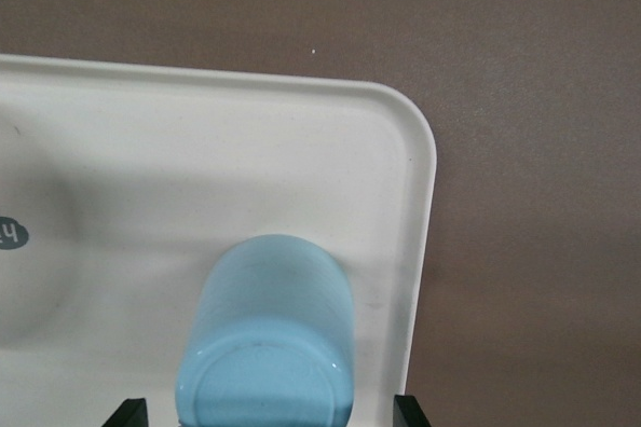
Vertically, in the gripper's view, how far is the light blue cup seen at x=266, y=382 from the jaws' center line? up by 2.7 centimetres
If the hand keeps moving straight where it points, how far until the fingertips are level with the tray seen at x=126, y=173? about 3.5 centimetres
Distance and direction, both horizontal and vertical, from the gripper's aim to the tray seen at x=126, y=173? left by 6.9 centimetres, up by 9.4 centimetres
